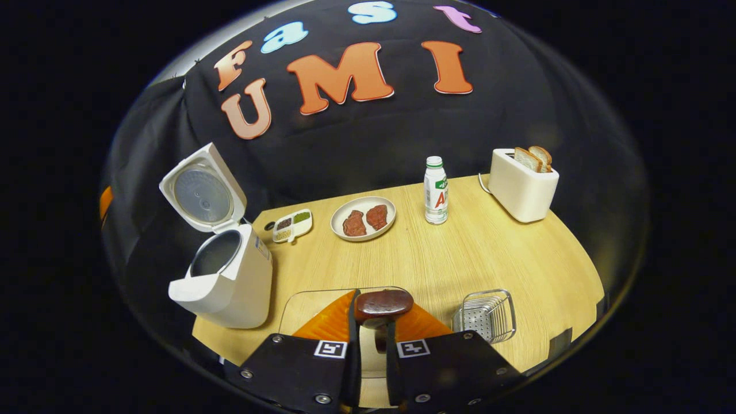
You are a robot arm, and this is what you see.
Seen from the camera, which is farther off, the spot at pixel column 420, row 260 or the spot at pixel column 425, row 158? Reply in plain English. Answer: Out of the spot at pixel column 420, row 260 and the spot at pixel column 425, row 158, the one further from the camera is the spot at pixel column 425, row 158.
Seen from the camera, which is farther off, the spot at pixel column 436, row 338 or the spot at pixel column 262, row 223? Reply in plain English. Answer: Out of the spot at pixel column 436, row 338 and the spot at pixel column 262, row 223, the one further from the camera is the spot at pixel column 262, row 223.
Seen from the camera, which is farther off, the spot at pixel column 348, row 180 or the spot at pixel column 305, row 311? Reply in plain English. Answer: Out of the spot at pixel column 348, row 180 and the spot at pixel column 305, row 311, the one further from the camera is the spot at pixel column 348, row 180.
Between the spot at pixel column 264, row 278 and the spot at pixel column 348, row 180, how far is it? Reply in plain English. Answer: The spot at pixel column 348, row 180 and the spot at pixel column 264, row 278 sit about 56.6 cm from each other.
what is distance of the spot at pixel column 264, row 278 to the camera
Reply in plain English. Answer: Seen from the camera, the spot at pixel column 264, row 278 lies at a depth of 38.1 cm.
